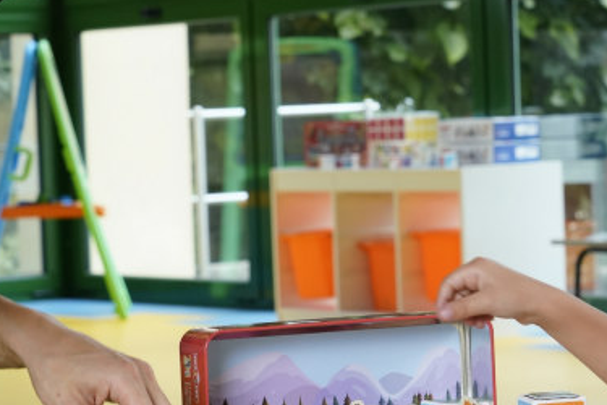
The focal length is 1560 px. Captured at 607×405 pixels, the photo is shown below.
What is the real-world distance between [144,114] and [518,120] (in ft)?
8.41

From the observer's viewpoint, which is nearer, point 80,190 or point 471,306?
point 471,306

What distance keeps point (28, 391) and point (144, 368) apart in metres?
4.10

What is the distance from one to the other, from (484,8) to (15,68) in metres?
2.90

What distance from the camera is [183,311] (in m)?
7.68

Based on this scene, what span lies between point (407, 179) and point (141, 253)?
2.22 metres

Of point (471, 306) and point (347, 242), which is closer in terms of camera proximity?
point (471, 306)

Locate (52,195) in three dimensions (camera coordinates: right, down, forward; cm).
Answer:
(-138, -4, 859)

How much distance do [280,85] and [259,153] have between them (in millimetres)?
351

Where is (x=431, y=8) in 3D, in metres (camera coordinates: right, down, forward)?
(0.58, -0.88, 7.13)

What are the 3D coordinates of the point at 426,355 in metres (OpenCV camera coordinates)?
(0.12, 0.14, 1.47)

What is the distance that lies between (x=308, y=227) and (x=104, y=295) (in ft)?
5.32

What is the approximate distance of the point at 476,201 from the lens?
6.29 m

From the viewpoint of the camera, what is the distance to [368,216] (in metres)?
7.06

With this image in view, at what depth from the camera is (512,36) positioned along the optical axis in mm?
6840

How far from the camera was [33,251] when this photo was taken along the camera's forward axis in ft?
28.2

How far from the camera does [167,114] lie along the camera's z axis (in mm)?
8155

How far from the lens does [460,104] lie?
7046 millimetres

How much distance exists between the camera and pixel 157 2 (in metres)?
8.14

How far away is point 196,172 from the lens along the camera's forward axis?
801 centimetres

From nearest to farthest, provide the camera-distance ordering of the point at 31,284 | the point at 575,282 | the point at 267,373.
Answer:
1. the point at 267,373
2. the point at 575,282
3. the point at 31,284

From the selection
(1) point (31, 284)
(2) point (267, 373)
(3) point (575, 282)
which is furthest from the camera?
(1) point (31, 284)
